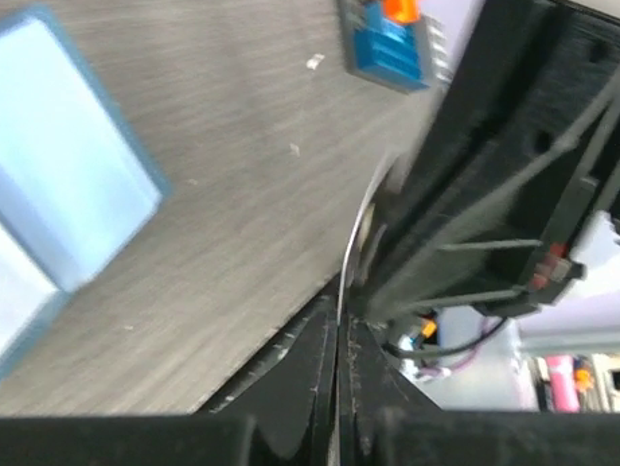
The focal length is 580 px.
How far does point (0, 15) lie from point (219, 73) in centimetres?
13.5

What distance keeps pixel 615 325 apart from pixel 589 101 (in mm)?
678

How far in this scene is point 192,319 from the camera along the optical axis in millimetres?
317

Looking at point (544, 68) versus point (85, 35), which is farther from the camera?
point (85, 35)

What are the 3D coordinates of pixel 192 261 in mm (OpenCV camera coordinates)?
(-64, 16, 323)

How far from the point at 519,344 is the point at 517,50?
0.708 metres

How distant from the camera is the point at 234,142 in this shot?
1.214 feet

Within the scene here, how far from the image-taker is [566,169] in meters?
0.196

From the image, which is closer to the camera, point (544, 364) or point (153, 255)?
point (153, 255)

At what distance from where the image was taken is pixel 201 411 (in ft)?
1.025

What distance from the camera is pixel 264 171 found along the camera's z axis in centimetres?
39.0

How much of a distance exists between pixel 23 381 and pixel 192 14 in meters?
0.228

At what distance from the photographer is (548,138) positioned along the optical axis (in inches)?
7.16

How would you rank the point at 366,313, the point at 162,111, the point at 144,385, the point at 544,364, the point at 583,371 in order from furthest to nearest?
the point at 583,371 → the point at 544,364 → the point at 162,111 → the point at 144,385 → the point at 366,313

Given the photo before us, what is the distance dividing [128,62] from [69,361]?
0.502 ft

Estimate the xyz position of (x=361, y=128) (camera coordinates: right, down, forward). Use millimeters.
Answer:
(46, -92, 516)

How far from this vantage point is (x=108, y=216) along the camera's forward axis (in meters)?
0.265

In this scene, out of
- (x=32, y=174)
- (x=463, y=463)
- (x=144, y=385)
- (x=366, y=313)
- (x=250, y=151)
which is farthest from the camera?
(x=250, y=151)

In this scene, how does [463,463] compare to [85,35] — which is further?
[85,35]

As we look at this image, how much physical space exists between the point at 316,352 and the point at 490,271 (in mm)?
127

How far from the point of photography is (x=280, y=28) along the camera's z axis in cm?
43.3

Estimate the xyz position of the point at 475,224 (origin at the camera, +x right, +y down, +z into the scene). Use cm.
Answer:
(5.6, -0.3, 19.4)

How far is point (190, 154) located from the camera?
0.335 meters
